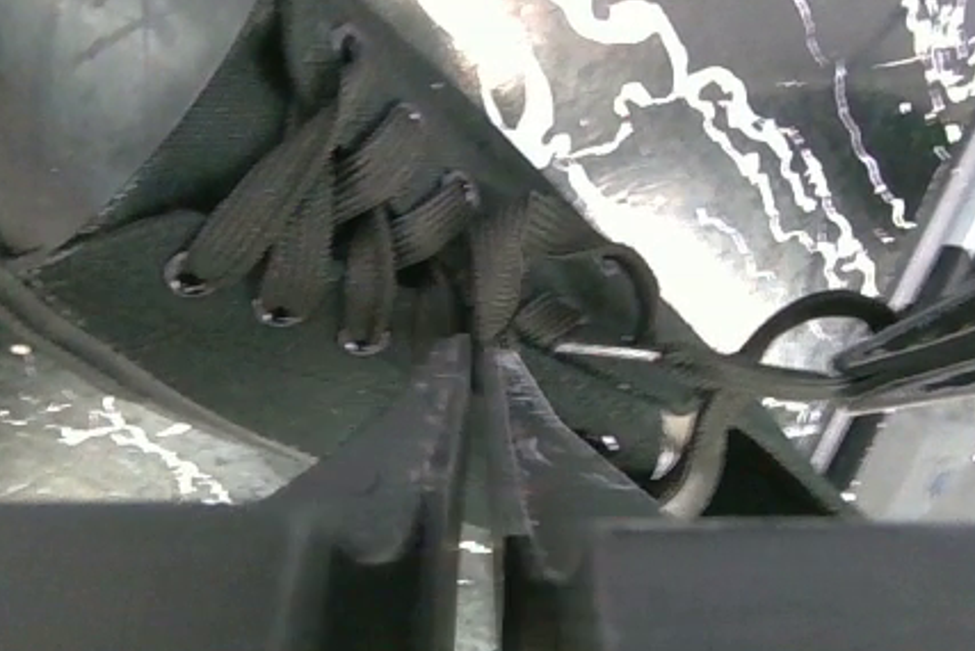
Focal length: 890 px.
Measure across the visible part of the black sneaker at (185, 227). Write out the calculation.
Actual span: about 8.0 cm
Edge pixels: (61, 358), (384, 22)
Apparent span = sqrt((384 - 61)^2 + (358 - 22)^2) = 466 px
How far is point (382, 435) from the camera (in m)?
0.101
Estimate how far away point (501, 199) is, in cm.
17.3
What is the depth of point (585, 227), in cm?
17.0
